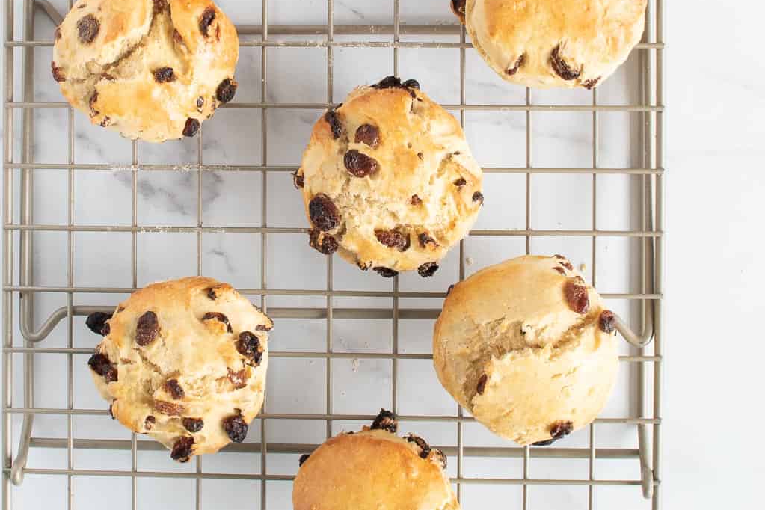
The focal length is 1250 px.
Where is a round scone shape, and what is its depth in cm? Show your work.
Position in the image: (527, 348)
Edge pixels: (468, 277), (589, 422)
Size in the image = √((589 - 468)² + (422 - 277)²) = 189 px
True size ≈ 6.8 cm
Depth = focal length × true size / size in the image = 1250 × 6.8 / 189 = 45.0 cm
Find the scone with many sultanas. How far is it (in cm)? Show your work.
Position in the image: (389, 180)
Edge pixels: (374, 84), (402, 271)
Size in the image = √((402 - 374)² + (271 - 84)²) = 189 px
True size ≈ 6.8 cm
Depth = focal length × true size / size in the image = 1250 × 6.8 / 189 = 45.0 cm
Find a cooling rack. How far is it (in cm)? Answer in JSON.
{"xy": [246, 215], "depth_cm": 52.0}
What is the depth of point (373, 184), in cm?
44.6
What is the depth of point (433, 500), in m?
0.45
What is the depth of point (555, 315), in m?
0.45
